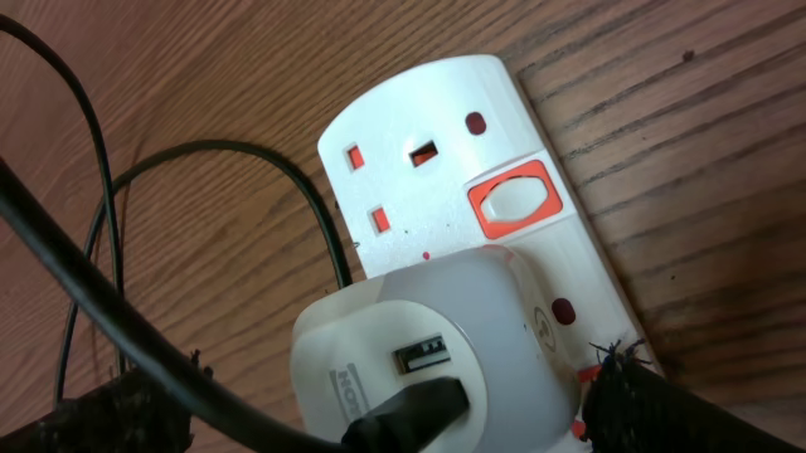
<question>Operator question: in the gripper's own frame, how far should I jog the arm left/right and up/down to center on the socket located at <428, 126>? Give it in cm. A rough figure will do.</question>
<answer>Right 1 centimetre / up 5 centimetres.</answer>
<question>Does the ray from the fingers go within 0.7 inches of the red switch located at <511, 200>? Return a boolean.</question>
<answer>False</answer>
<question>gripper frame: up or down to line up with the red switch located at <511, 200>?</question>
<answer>Up.</answer>
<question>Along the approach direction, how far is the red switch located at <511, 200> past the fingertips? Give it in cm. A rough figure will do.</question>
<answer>3 centimetres.</answer>
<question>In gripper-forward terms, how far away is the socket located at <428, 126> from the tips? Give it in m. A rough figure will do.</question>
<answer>0.05 metres.</answer>
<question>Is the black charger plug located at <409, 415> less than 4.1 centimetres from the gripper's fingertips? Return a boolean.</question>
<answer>True</answer>
